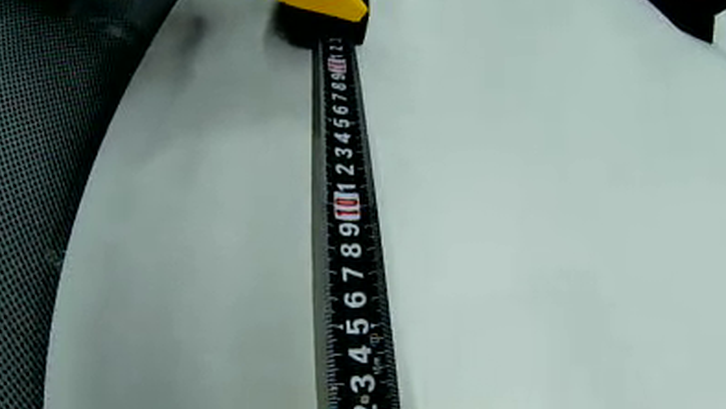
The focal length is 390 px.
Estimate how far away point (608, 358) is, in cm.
14.1
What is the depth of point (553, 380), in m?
0.14
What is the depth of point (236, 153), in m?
0.19
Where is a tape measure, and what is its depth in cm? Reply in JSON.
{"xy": [356, 347], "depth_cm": 12.3}
